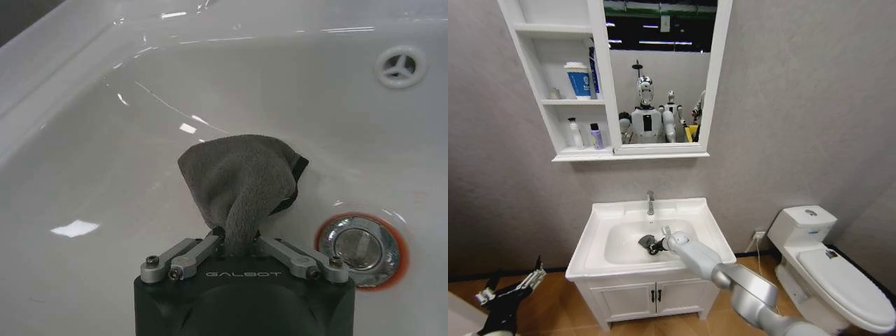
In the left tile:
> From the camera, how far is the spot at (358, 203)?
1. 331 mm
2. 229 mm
2
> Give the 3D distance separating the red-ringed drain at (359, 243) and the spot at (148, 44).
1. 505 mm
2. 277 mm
2
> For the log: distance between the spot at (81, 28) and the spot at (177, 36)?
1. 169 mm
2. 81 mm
1
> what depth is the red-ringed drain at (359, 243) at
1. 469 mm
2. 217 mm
2
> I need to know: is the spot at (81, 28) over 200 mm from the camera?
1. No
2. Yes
2
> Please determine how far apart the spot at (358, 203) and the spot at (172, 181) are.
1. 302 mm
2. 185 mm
2
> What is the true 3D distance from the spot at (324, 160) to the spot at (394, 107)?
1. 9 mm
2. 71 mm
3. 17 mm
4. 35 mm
2
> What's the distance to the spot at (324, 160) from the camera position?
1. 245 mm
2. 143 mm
1
